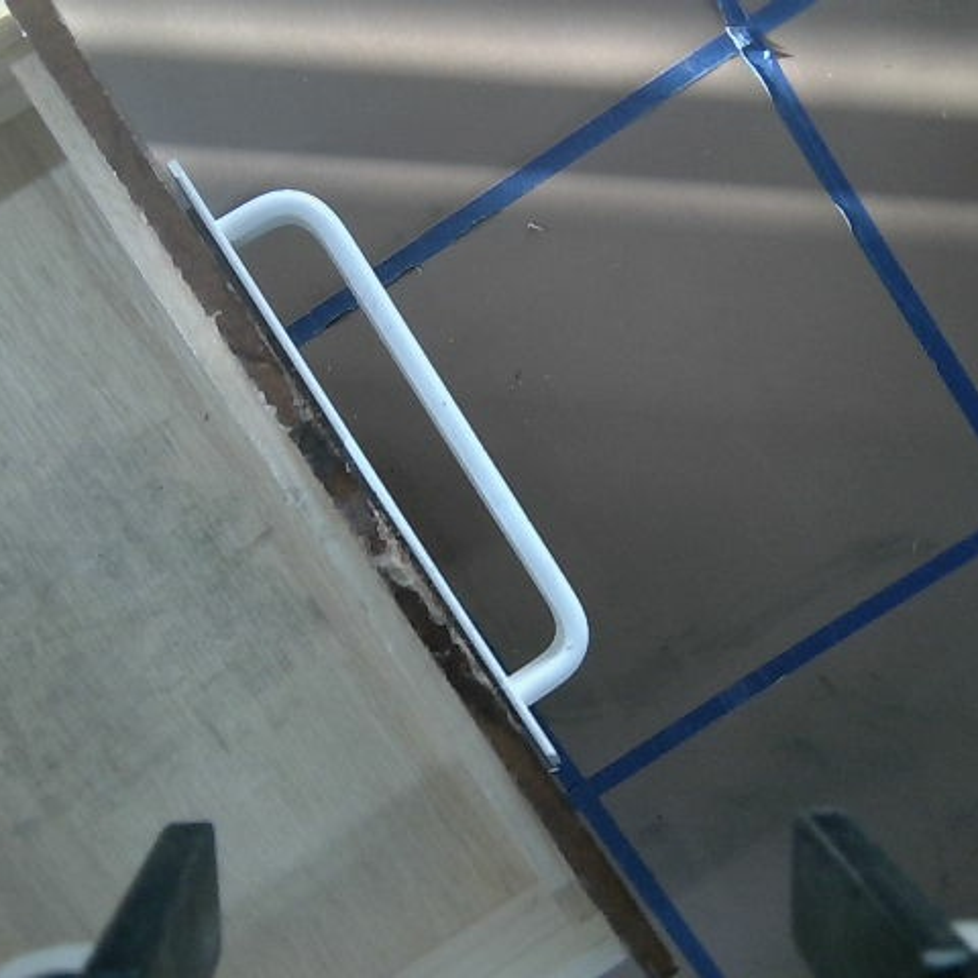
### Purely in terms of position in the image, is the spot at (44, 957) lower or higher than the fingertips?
The spot at (44, 957) is lower in the image.

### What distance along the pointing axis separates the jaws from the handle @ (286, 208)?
Around 11.5 centimetres to go.

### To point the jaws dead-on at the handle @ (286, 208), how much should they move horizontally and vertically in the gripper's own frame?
Move the gripper 5.2 centimetres left and 12.5 centimetres up.

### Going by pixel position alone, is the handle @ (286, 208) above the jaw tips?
Yes.

